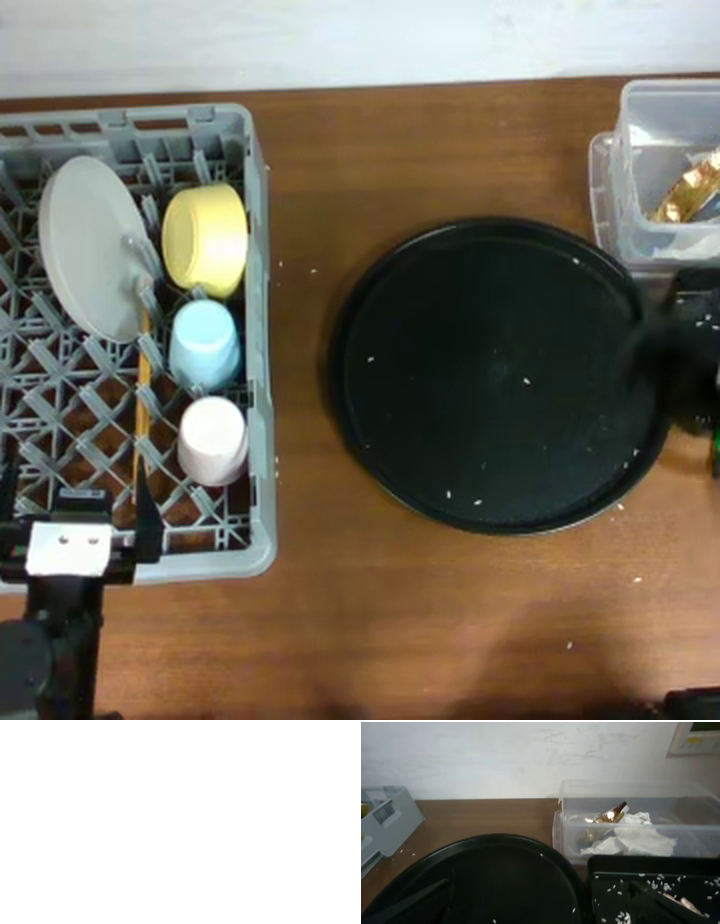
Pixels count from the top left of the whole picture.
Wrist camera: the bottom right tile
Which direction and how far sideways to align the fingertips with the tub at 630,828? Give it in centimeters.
15.9 cm to the right
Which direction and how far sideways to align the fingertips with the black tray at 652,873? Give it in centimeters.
21.9 cm to the right
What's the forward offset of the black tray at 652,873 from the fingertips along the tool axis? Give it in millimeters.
approx. 206 mm
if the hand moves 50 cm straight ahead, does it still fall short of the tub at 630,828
no
